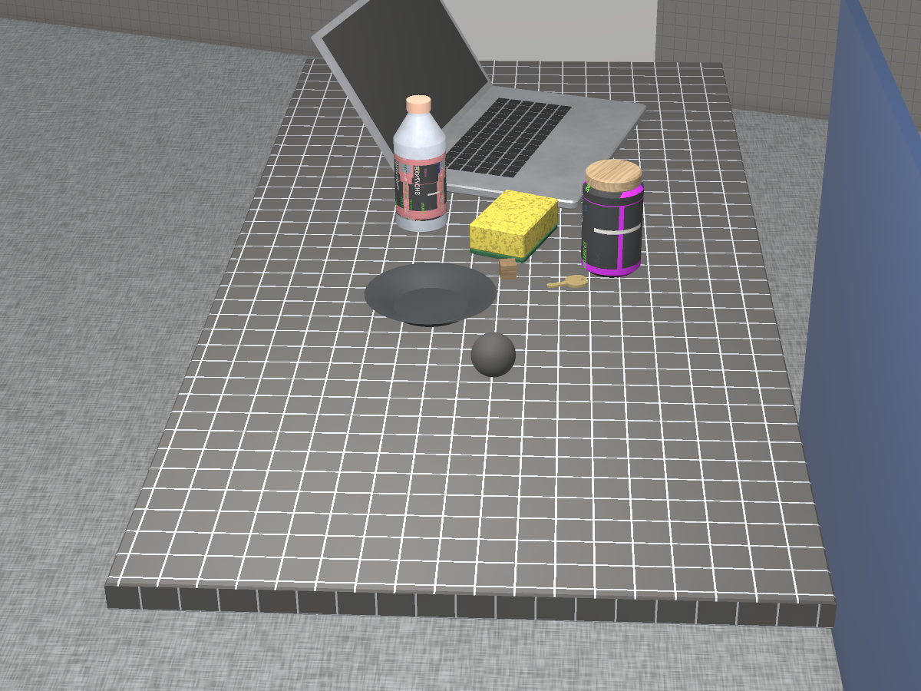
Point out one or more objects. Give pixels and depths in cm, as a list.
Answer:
- bottle (420, 169): 212.9 cm
- plate (430, 293): 201.8 cm

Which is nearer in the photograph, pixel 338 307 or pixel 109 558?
pixel 338 307

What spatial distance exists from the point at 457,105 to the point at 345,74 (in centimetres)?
25.6

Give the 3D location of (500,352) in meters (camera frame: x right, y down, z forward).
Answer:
(0.042, 0.007, 1.828)

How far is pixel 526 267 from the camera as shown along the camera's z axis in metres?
2.082

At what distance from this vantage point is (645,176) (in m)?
2.312

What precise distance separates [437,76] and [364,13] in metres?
0.159

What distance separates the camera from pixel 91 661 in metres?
2.577

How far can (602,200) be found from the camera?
2.003m

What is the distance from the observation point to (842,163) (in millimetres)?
2593

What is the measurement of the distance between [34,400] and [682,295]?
5.310 ft

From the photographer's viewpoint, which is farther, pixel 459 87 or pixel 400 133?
pixel 459 87

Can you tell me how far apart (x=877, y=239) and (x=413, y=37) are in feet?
2.291

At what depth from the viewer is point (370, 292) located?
199.2 cm

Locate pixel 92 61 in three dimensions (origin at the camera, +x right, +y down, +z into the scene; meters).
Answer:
(-1.024, -0.791, 4.820)

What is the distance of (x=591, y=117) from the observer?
246.1cm

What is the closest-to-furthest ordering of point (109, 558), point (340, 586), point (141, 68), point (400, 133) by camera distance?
point (340, 586) → point (400, 133) → point (109, 558) → point (141, 68)

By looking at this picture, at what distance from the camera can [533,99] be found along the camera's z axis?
8.287 ft
